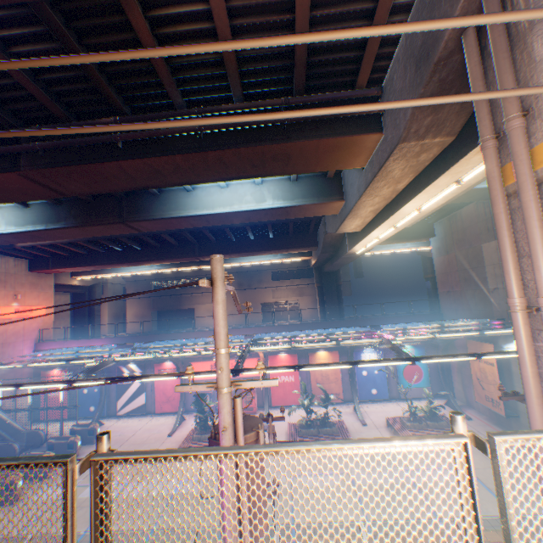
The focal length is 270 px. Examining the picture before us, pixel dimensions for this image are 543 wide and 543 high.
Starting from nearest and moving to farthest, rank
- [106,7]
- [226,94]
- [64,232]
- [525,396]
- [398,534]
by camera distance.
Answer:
[525,396], [106,7], [226,94], [398,534], [64,232]

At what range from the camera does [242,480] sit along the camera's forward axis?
3867 millimetres

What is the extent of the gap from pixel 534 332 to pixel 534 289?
68 cm

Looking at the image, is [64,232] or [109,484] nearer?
[109,484]

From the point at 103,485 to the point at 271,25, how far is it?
8601 mm

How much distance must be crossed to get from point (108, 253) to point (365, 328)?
77.0 feet

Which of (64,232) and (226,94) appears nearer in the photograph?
(226,94)

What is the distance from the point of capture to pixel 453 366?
2283 centimetres

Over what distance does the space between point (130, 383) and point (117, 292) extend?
97.5ft

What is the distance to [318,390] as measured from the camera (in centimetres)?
2366

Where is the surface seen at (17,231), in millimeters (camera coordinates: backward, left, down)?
(-14164, 13257, -2102)

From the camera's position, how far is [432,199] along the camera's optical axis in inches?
381

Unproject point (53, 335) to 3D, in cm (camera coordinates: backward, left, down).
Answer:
(-2772, 2230, 654)

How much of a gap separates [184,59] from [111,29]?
63.7 inches

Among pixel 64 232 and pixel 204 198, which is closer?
pixel 204 198

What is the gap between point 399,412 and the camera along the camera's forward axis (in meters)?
21.0

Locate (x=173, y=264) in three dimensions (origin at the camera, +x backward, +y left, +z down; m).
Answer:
(-30.62, 11.05, -0.81)

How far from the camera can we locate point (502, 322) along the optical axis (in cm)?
1525

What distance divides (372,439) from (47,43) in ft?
32.4

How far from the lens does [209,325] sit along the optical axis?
4562 centimetres

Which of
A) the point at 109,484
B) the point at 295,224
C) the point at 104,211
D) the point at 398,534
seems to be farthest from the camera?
the point at 295,224

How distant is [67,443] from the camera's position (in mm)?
18062

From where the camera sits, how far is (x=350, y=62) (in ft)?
24.4
